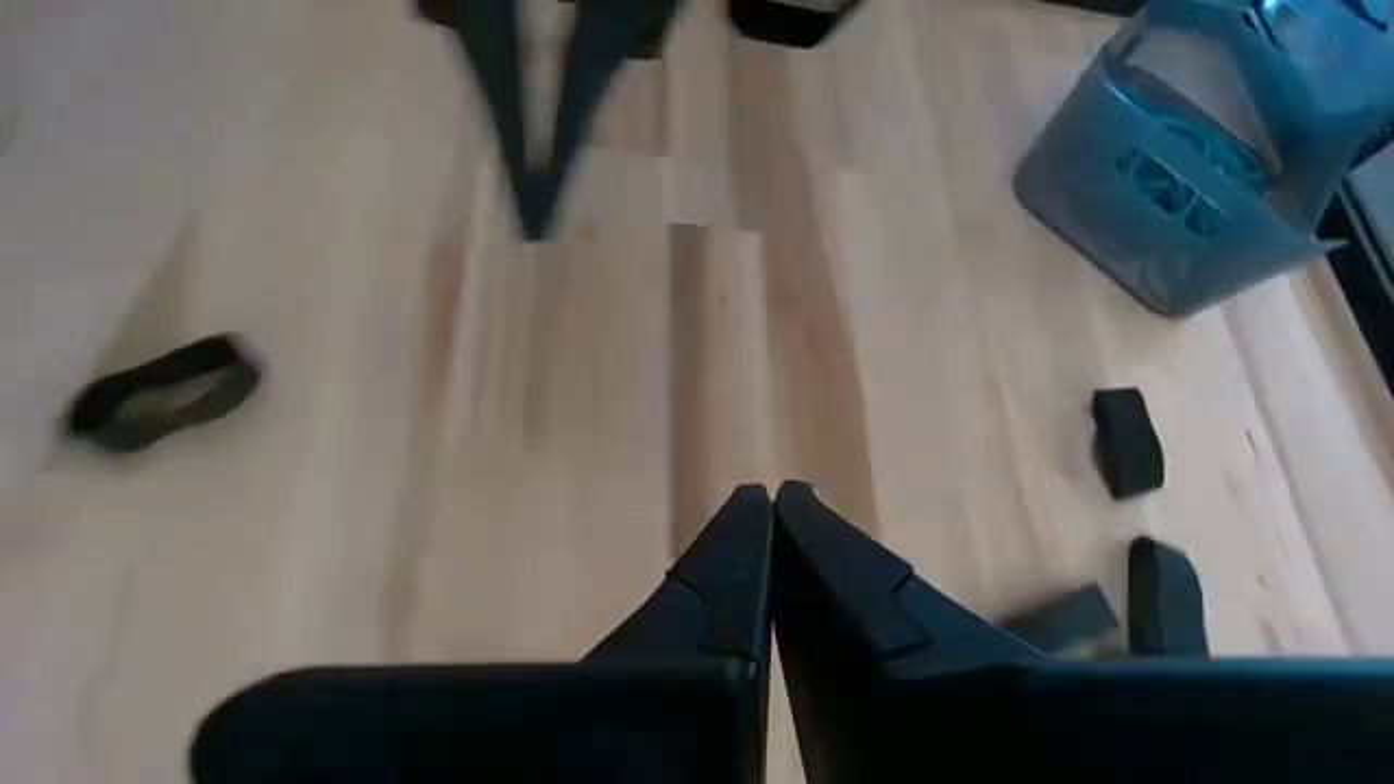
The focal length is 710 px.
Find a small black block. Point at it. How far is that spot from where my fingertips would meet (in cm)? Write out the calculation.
Where the fingertips would meet: at (777, 514), depth: about 10.9 cm
Small black block: at (1129, 458), depth: about 31.3 cm
Ahead = object depth - fingertip depth = 31.3 - 10.9 = 20.4 cm
Right of the fingertips: about 17.7 cm
Down from the fingertips: about 1.0 cm
Total distance = sqrt(ahead^2 + right^2 + down^2) = sqrt(20.4^2 + 17.7^2 + 1.0^2) = 27.0 cm
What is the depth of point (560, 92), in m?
0.179
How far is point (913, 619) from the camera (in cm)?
6.4
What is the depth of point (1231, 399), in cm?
36.4
